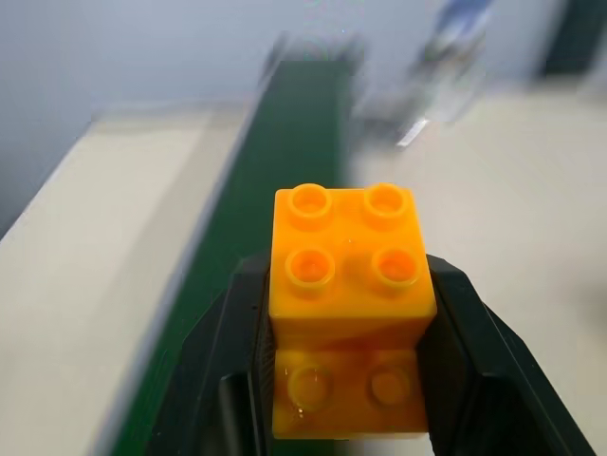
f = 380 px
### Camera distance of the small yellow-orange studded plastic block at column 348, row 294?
7.0 cm

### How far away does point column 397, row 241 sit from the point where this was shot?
7.6 cm

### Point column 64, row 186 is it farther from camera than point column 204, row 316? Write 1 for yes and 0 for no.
1

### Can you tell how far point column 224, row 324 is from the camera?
6.4 cm

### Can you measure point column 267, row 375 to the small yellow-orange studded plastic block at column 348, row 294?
2.0 cm

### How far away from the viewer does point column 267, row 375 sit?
6.6 cm

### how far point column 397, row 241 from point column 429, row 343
2.0 cm

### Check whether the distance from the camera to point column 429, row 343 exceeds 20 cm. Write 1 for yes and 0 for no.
0

